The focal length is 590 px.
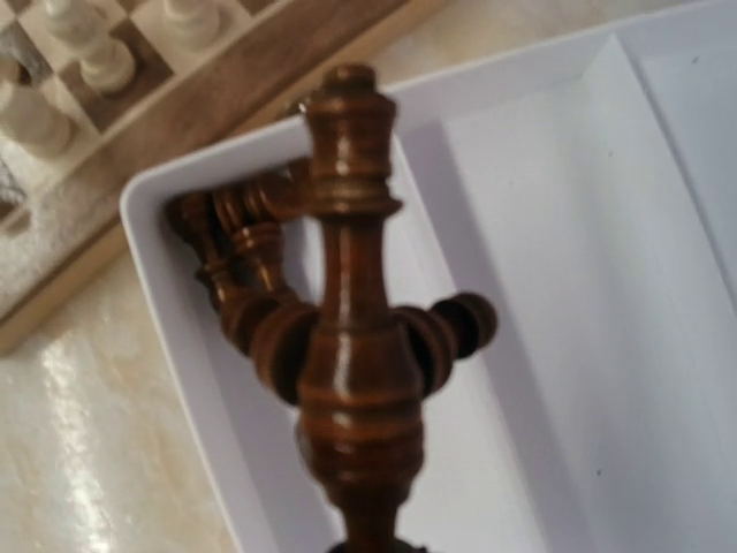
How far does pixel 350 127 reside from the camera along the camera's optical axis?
0.072 metres

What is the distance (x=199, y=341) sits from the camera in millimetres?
185

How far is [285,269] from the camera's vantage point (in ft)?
0.628

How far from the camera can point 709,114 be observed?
8.00 inches

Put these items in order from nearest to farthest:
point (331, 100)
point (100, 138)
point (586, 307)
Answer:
point (331, 100) → point (100, 138) → point (586, 307)

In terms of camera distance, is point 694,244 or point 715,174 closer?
point 694,244

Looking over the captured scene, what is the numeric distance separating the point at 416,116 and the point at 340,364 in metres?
0.134

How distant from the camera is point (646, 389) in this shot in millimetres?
190

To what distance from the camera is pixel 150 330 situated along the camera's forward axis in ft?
0.624

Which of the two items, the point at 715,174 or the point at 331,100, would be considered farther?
the point at 715,174

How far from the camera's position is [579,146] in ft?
0.656

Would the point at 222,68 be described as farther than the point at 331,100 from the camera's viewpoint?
Yes

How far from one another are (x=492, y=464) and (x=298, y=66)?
14.2cm

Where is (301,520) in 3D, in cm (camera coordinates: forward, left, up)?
(18.2, 2.0, -7.9)

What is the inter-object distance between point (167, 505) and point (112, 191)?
0.104 metres

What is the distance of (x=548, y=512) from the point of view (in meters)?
0.182

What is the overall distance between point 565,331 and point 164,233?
13.6 centimetres

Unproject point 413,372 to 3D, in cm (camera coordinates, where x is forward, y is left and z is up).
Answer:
(7.7, -0.7, -1.3)

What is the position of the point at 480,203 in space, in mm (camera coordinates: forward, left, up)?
(196, -40, 25)

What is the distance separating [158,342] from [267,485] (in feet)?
0.195

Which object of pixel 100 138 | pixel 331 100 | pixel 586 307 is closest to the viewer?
pixel 331 100

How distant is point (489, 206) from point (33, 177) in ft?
0.492

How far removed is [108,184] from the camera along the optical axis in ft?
0.562
